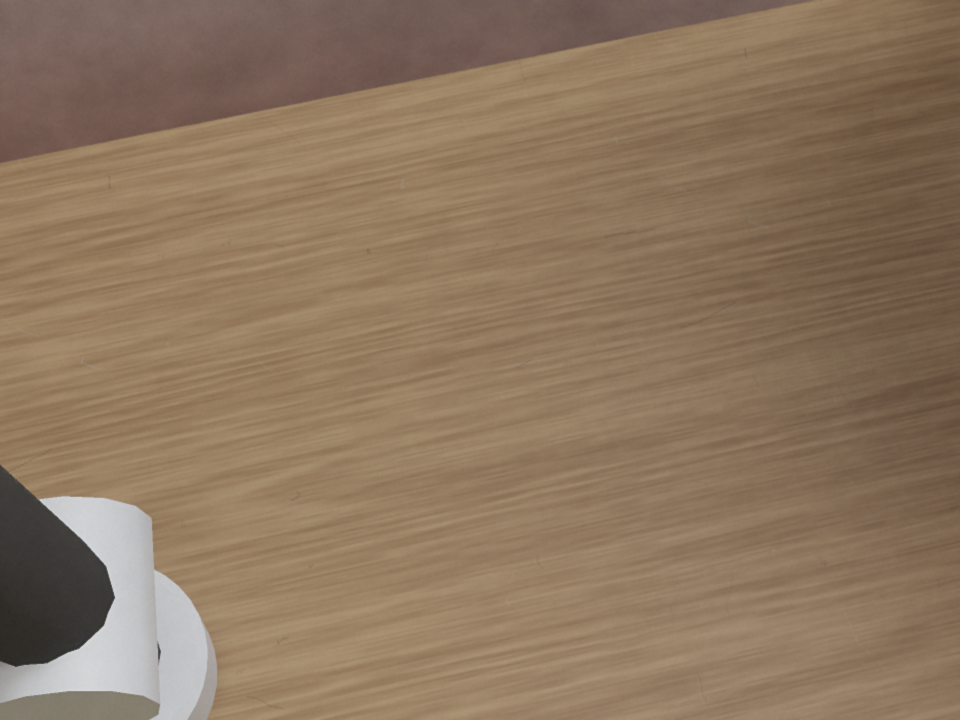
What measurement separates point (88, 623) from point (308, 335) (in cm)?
21.9

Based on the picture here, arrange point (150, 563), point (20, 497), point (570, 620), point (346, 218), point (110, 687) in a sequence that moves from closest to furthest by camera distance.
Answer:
point (20, 497)
point (110, 687)
point (150, 563)
point (570, 620)
point (346, 218)

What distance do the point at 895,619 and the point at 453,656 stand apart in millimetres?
184

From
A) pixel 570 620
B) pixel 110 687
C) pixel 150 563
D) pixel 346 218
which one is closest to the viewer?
pixel 110 687

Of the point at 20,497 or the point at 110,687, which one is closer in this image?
the point at 20,497

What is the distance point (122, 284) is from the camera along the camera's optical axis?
0.796 m

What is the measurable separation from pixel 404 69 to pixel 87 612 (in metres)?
0.496

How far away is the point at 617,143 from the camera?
0.826 m

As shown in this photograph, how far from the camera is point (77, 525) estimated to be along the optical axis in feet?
2.037

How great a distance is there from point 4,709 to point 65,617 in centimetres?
5.0

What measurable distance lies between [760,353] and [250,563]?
0.241 meters

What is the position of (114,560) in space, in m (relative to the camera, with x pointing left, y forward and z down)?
(0.129, 0.623, 0.071)

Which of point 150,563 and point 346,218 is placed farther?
point 346,218

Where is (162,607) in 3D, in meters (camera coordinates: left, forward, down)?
(0.126, 0.696, 0.098)

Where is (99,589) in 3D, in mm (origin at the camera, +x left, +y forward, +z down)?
(130, 602, 79)

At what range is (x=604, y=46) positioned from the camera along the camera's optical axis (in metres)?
0.849

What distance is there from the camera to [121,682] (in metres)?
0.605

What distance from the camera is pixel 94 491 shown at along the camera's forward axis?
0.754m

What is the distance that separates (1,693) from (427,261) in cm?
29.1

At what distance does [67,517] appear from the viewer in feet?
2.036

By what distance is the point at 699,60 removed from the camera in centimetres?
84.5

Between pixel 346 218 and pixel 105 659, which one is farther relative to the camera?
pixel 346 218

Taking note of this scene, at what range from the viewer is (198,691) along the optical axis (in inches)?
26.98
